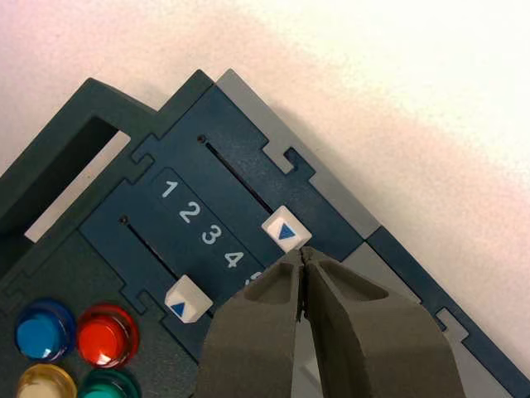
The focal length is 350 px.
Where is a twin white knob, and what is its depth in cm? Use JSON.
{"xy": [185, 300], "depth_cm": 15.4}
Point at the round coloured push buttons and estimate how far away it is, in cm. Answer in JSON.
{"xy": [103, 338], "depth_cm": 16.6}
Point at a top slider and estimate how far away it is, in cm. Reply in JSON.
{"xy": [287, 229], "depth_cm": 15.4}
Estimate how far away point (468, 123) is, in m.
0.235
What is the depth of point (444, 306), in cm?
15.7
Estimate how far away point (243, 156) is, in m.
0.162
